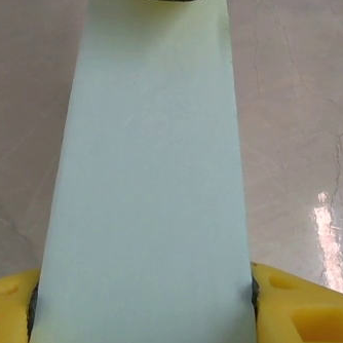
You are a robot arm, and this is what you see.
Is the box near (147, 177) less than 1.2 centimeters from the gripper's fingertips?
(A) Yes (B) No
B
